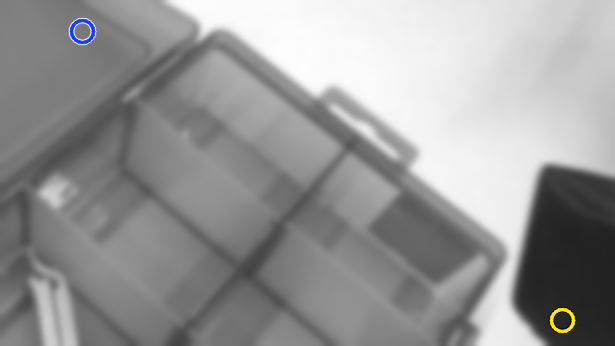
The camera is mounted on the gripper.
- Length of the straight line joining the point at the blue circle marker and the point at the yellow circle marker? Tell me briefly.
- They're about 22.4 centimetres apart.
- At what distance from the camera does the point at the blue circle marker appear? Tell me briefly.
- Depth: 25.8 centimetres.
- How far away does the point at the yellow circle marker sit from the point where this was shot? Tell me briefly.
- About 8.9 centimetres.
